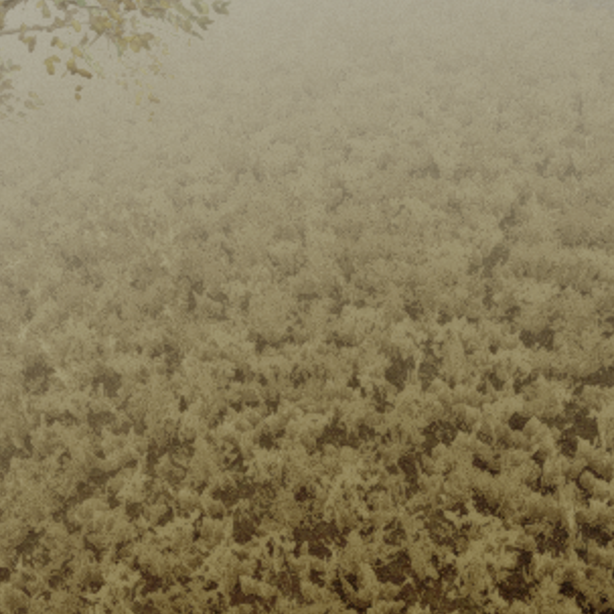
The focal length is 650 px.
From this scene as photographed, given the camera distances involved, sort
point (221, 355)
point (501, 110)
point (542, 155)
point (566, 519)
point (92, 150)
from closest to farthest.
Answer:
point (566, 519) → point (221, 355) → point (542, 155) → point (92, 150) → point (501, 110)

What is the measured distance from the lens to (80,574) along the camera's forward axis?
21.2 ft

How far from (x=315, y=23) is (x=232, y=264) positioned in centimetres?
1081

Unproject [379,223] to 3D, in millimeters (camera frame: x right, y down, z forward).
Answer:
(1106, -1373, 10538)

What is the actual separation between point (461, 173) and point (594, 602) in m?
7.64

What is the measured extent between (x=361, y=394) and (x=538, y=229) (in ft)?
13.2

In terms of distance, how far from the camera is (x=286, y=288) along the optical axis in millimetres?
9720

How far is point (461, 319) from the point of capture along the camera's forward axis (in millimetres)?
8573

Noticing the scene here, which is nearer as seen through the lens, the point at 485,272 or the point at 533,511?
the point at 533,511

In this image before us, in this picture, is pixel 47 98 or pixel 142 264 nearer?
pixel 142 264

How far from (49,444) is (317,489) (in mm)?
3322

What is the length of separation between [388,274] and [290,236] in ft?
6.93

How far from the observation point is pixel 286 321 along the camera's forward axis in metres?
8.89

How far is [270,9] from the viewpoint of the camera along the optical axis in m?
20.1

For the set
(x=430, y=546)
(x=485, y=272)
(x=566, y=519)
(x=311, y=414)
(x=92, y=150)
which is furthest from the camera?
(x=92, y=150)

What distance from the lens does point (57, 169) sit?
1297 centimetres

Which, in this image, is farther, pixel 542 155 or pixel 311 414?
pixel 542 155

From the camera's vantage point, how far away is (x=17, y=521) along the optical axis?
22.3 ft

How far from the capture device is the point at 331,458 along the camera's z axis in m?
7.11

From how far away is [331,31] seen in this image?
17731 millimetres

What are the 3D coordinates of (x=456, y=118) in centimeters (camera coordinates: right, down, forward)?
(294, -384, 1321)

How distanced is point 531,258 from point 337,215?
3.20 m

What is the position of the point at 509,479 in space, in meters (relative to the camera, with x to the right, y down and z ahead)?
(1.91, 1.63, 6.89)
